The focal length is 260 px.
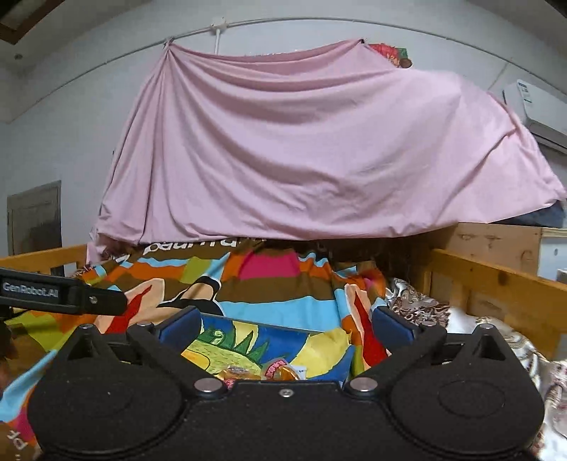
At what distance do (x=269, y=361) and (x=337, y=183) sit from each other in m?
0.43

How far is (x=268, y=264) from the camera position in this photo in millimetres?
636

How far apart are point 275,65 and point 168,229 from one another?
0.78 metres

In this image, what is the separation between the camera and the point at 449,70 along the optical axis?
0.92 meters

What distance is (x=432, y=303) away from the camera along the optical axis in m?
0.55

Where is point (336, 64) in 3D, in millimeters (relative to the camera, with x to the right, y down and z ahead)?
(215, -781, 945)

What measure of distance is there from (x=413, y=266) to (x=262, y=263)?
0.44 metres

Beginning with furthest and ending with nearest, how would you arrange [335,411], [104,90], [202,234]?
[104,90]
[202,234]
[335,411]

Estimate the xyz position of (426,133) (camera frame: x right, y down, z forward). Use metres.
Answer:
(0.351, -0.278, 0.556)

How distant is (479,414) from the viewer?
0.110ft

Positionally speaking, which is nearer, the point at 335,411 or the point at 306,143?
the point at 335,411

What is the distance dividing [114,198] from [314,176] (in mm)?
734

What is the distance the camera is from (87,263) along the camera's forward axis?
0.74 meters

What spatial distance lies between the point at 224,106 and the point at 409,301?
833 mm

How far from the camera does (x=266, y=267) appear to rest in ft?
2.06

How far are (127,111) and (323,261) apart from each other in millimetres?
1215

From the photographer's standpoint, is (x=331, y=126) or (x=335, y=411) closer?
(x=335, y=411)

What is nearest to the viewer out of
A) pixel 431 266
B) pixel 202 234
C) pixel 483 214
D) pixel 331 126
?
pixel 483 214

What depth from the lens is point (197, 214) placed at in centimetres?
76.8

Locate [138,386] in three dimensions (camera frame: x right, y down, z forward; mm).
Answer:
(-36, 34, 49)

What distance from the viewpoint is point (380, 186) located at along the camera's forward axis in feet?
1.97

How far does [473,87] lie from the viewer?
570 millimetres

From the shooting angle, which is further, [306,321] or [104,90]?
[104,90]
